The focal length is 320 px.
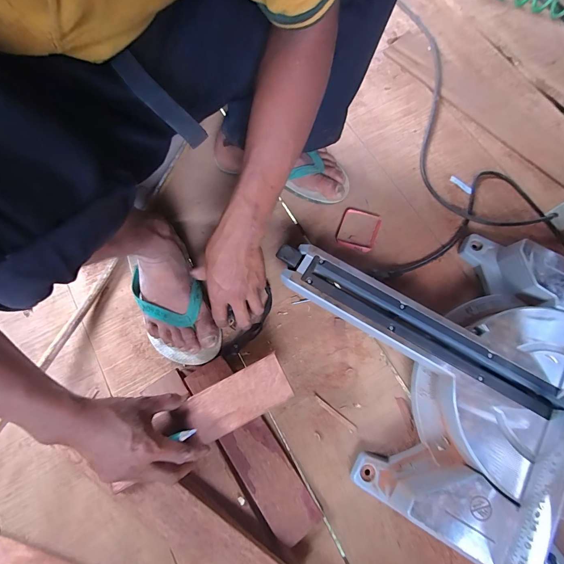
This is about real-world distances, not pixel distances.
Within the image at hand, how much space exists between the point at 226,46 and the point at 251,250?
0.244 meters

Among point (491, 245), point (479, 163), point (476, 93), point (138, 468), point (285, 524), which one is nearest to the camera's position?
point (138, 468)

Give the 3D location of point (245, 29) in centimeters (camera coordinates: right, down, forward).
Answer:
(-4.1, -29.5, 38.8)

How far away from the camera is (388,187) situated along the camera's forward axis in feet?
1.937

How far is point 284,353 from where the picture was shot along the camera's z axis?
507 millimetres

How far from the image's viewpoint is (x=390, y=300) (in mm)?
454

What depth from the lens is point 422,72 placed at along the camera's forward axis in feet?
2.205

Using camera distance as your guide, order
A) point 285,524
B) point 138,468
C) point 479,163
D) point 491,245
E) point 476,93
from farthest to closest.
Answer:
point 476,93 > point 479,163 > point 491,245 > point 285,524 > point 138,468

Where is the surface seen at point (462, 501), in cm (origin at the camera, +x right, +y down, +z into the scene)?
(21.8, 26.3, 37.3)

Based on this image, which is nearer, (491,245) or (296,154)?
(296,154)

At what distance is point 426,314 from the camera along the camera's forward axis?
443 mm

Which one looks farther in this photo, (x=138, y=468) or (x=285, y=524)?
(x=285, y=524)

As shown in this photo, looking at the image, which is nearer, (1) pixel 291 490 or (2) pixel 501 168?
(1) pixel 291 490

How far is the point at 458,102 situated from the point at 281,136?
50.3cm

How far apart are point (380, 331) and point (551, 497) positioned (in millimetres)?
259

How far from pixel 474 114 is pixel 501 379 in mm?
528

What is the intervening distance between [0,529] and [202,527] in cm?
27.6

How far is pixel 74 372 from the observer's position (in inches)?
19.79

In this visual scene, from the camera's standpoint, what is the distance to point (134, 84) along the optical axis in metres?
0.323

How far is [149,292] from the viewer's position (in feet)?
1.629

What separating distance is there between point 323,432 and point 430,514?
0.161 metres

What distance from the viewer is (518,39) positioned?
0.703 meters

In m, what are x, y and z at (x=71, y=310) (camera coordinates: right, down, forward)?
(-0.337, 0.047, 0.534)
